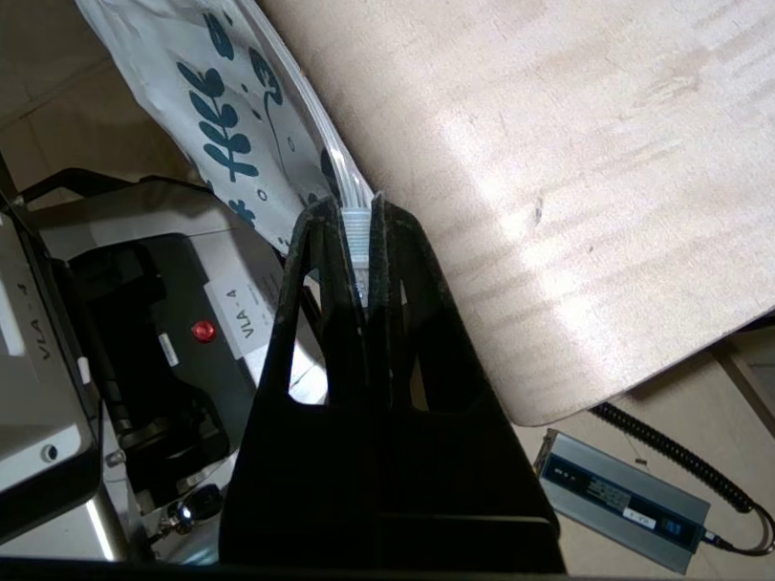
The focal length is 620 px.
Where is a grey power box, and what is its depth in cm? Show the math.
Position in the image: (603, 493)
Edge pixels: (601, 533), (633, 467)
Size in the image = √((633 − 601)² + (533 − 467)²) = 73 px
True size ≈ 10.5 cm
Depth = focal length × true size / size in the image = 620 × 10.5 / 73 = 89.2 cm
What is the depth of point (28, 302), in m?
0.455
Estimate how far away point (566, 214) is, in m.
0.229
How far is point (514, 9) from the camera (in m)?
0.250
